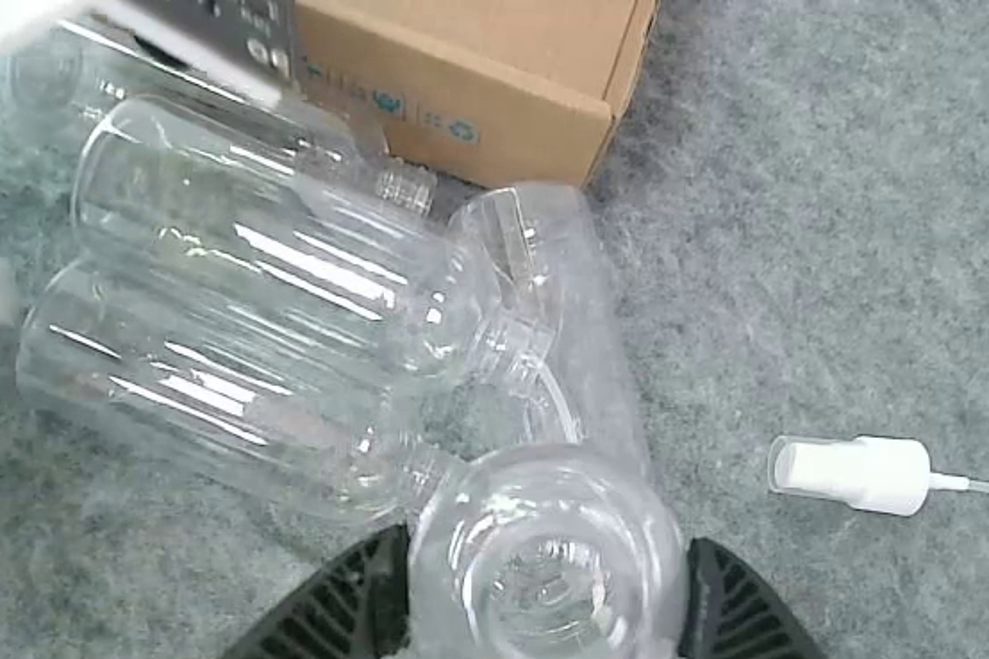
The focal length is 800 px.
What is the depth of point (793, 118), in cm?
28.8
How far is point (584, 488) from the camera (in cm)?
13.5
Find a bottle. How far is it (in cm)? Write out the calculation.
Pixel: (188, 383)
Edges: (206, 473), (267, 326)
Size in the image = √((267 − 206)² + (473 − 326)²) = 159 px
Actual size ≈ 4.5 cm
Depth = focal length × actual size ÷ size in the image = 800 × 4.5 ÷ 159 = 22.6 cm
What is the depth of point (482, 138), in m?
0.231
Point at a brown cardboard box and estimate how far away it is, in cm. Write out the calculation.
Pixel: (497, 93)
Edges: (313, 92), (631, 92)
Size in the image = 631 − 313 = 318 px
Actual size ≈ 9.1 cm
Depth = focal length × actual size ÷ size in the image = 800 × 9.1 ÷ 318 = 22.9 cm
